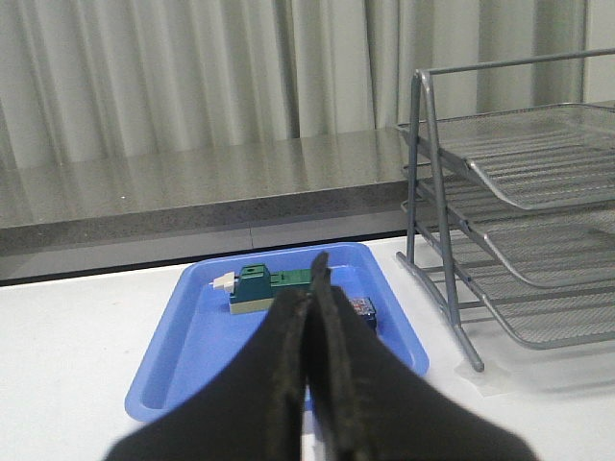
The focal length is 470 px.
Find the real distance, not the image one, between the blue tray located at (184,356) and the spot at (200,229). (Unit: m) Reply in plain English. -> Best guess: 0.264 metres.
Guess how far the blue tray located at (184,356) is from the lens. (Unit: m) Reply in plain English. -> The depth is 0.486 metres.
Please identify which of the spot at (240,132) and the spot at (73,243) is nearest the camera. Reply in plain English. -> The spot at (73,243), by the look of it.
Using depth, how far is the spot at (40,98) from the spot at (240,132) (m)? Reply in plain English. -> Estimated: 0.484 metres.
